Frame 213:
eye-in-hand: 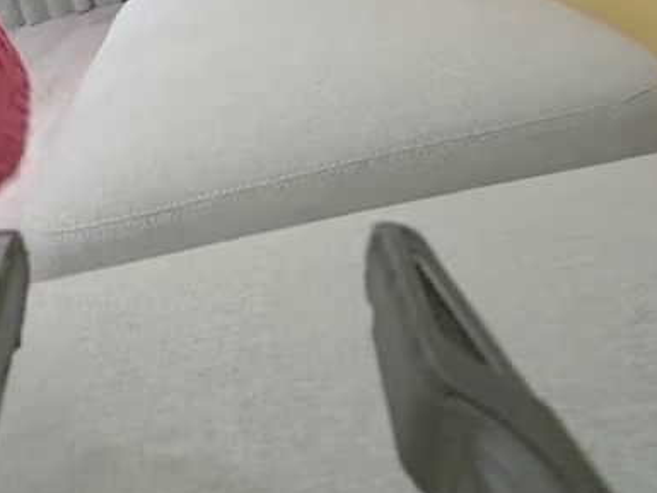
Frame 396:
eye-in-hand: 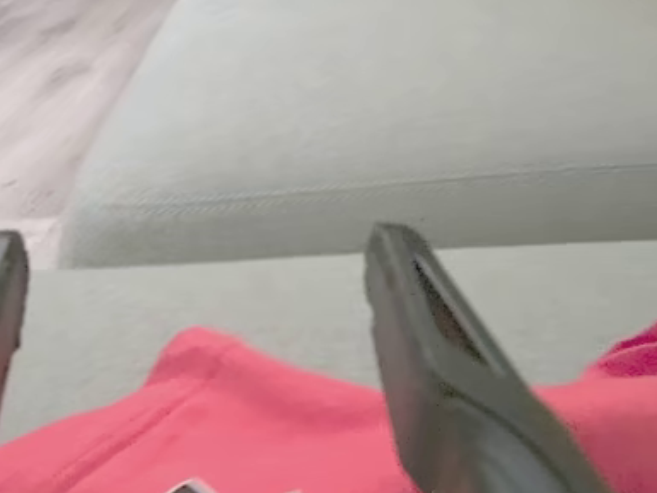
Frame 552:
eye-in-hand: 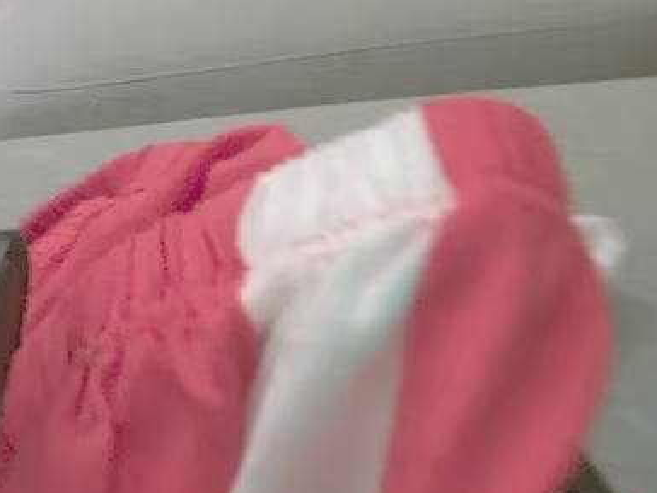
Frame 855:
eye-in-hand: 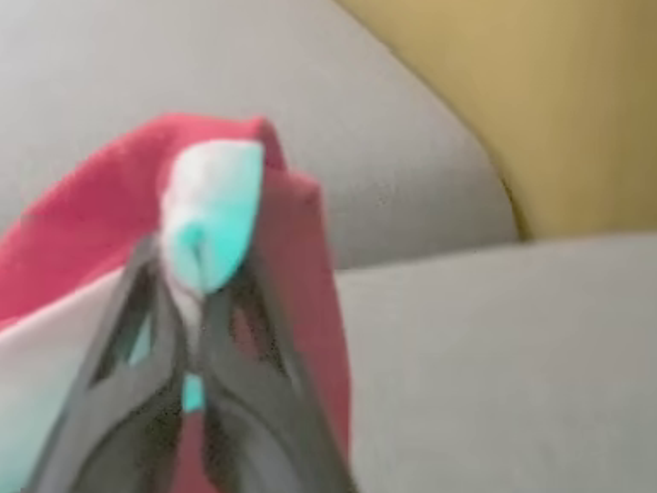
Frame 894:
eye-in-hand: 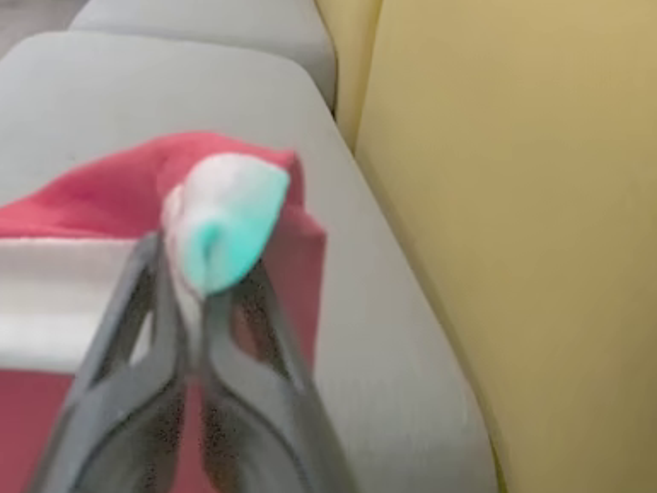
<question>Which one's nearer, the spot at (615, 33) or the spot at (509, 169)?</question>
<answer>spot at (615, 33)</answer>
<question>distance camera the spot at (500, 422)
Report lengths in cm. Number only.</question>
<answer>72.5</answer>
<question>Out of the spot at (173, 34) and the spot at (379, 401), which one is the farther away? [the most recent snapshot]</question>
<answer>spot at (173, 34)</answer>
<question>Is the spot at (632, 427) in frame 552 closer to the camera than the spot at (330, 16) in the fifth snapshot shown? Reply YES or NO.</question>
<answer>YES</answer>
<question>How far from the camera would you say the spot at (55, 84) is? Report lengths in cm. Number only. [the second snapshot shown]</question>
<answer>192.2</answer>
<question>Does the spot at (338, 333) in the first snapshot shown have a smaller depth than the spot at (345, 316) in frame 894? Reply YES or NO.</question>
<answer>YES</answer>
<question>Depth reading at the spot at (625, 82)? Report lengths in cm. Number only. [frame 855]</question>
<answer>57.1</answer>
